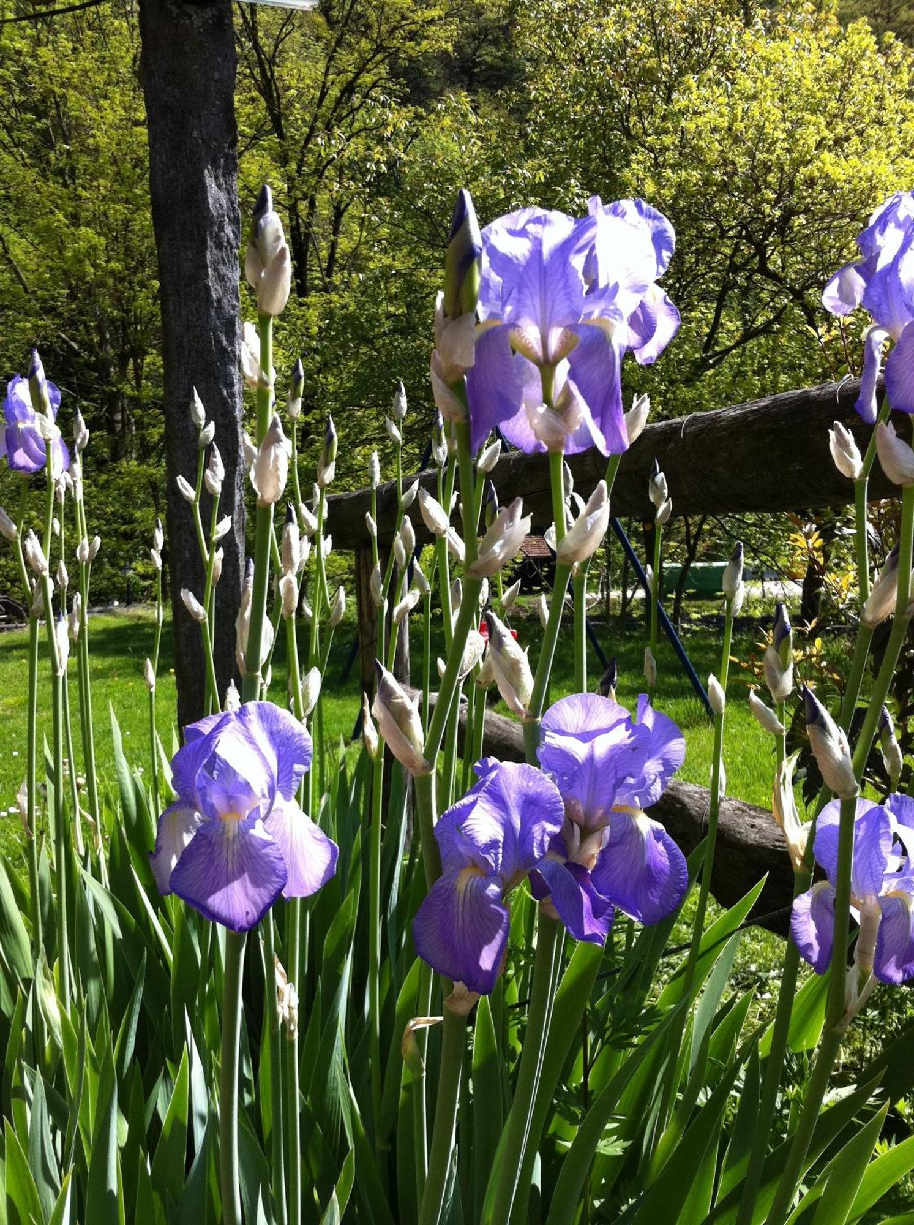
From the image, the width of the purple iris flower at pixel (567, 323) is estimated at 10.0 centimeters.
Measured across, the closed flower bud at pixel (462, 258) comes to 1.7 centimeters.
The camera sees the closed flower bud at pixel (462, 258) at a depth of 68.0 centimeters.
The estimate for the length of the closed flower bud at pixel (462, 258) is 6.2 centimeters.
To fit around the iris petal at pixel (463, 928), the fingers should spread 4.6 centimeters.
